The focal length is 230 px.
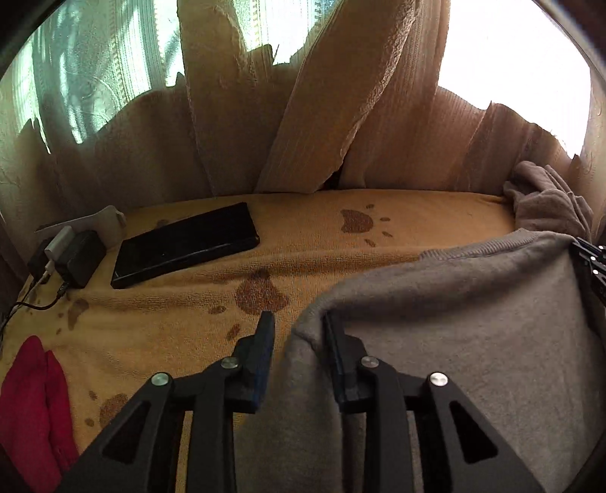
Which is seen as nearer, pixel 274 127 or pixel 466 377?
pixel 466 377

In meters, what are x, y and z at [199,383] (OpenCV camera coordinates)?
(-0.035, 0.045, 0.069)

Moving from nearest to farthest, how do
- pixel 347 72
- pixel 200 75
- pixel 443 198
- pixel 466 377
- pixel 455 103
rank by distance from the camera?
pixel 466 377 < pixel 347 72 < pixel 200 75 < pixel 455 103 < pixel 443 198

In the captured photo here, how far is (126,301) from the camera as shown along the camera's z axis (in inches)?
6.55

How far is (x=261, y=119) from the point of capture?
209mm

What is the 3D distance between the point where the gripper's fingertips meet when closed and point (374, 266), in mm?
89

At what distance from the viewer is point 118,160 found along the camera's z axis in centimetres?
22.2

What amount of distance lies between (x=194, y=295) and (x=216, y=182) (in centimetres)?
15.7

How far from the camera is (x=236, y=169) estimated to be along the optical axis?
0.831 ft

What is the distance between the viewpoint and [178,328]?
15.2cm

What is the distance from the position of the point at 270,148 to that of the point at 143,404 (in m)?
0.250

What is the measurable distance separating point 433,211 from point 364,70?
0.596 feet

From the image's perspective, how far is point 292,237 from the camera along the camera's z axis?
217 mm

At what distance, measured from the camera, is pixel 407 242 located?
0.205 metres

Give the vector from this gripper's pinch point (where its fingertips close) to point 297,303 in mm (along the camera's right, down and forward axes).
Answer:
(0, -1, 34)

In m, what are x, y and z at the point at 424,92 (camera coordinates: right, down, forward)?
(0.138, -0.180, 0.178)

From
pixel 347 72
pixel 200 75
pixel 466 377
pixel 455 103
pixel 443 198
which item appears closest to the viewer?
pixel 466 377

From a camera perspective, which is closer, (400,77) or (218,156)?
(400,77)

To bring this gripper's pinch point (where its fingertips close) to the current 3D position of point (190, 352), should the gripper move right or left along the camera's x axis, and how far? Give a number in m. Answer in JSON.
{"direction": "left", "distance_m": 0.074}

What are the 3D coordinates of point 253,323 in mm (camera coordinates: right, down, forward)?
(-31, 46, 156)

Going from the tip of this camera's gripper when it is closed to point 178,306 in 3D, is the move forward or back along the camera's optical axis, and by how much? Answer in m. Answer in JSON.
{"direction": "forward", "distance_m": 0.035}

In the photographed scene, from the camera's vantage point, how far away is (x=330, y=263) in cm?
18.6

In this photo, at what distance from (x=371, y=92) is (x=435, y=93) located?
11.5cm

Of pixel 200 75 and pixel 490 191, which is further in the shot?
pixel 490 191

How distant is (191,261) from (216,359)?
0.325ft

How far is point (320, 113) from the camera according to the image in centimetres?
16.4

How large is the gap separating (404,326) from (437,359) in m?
0.033
